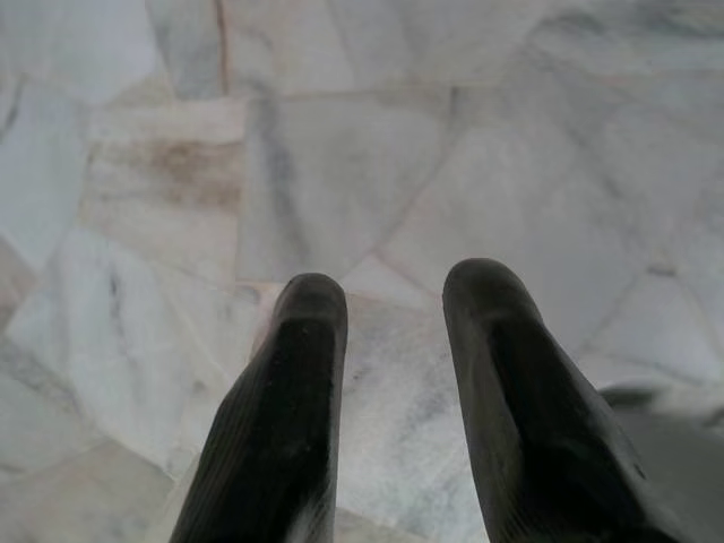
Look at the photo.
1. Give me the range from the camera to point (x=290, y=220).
It's 75.0cm away.
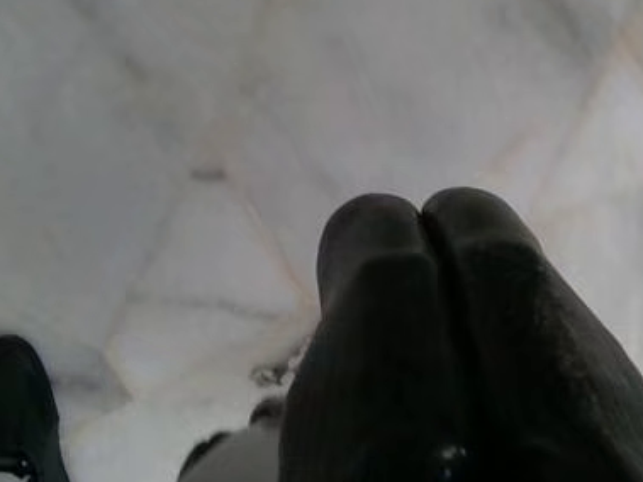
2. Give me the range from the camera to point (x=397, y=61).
It's 64.1cm away.
